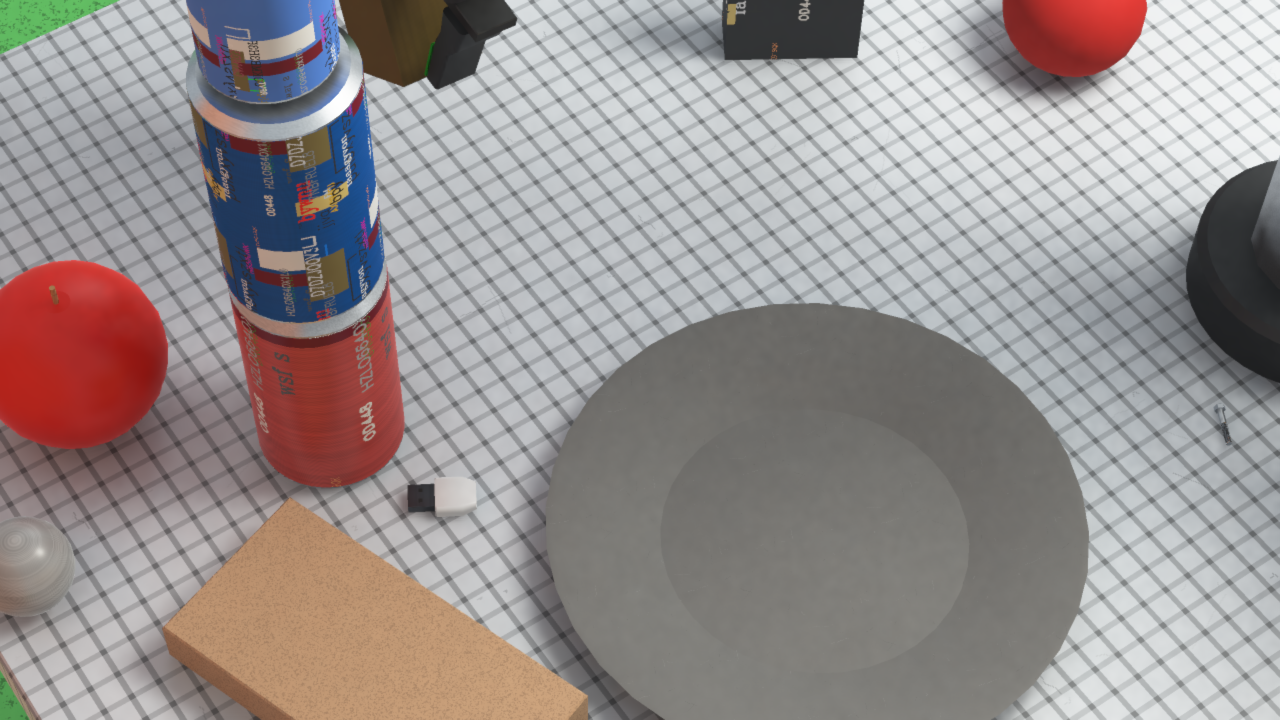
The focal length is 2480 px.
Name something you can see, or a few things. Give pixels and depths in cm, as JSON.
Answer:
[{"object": "can", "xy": [293, 193], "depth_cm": 93.8}, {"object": "bolt", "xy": [1223, 422], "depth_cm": 113.1}]

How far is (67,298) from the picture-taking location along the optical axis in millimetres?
1071

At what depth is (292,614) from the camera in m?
1.04

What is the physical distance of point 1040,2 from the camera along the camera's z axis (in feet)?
3.98

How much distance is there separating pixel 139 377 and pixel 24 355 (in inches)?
1.96

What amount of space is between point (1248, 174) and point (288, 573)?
48.7 cm

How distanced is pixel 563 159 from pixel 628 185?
0.118 ft

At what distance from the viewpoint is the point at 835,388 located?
1.13m

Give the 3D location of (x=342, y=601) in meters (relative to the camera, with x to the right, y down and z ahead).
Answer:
(-0.125, 0.102, 1.047)

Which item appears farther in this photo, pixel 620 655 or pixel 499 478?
pixel 499 478

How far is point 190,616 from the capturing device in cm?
104.2

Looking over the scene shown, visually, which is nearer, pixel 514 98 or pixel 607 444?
pixel 607 444

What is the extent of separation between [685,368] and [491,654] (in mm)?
175

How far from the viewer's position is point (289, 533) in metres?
1.07

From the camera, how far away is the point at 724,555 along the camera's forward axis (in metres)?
1.09

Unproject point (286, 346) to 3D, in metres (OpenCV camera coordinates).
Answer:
(-0.145, -0.006, 1.017)

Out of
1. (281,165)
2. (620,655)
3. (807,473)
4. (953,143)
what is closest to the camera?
(281,165)

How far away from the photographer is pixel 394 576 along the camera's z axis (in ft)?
3.46
